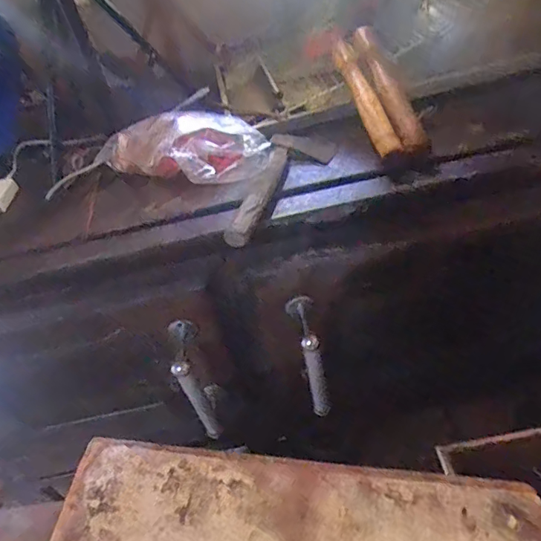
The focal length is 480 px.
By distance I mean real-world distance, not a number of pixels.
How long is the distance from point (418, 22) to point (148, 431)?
846 mm

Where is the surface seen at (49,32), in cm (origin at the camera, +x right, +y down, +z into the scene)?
(-31.6, -34.0, 67.9)

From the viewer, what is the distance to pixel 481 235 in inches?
29.15

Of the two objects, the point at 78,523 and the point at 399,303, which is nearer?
the point at 78,523

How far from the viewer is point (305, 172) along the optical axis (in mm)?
685

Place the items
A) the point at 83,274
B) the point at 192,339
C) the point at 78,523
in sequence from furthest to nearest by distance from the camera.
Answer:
the point at 192,339, the point at 83,274, the point at 78,523

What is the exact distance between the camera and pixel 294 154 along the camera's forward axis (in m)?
0.72

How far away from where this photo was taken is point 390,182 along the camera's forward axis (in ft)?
2.11

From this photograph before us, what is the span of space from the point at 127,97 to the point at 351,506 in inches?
29.67

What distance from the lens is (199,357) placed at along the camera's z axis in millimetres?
778

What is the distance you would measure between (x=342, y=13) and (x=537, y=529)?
853 mm

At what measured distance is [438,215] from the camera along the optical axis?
697 mm

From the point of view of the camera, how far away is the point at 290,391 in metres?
0.89

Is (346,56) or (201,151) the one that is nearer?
(201,151)

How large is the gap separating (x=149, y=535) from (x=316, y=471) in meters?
0.23

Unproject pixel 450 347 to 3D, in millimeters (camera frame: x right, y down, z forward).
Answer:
(331, 141, 874)

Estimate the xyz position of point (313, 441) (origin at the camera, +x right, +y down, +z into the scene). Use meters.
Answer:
(0.085, 0.335, 0.930)

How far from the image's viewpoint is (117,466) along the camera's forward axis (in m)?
0.62

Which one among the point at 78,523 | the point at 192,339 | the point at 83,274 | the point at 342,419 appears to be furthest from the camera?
the point at 342,419

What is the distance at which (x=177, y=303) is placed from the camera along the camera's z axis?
2.342ft

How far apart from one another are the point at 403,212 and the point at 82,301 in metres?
0.48

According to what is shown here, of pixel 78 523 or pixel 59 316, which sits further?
pixel 59 316

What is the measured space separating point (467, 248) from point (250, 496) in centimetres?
48.8
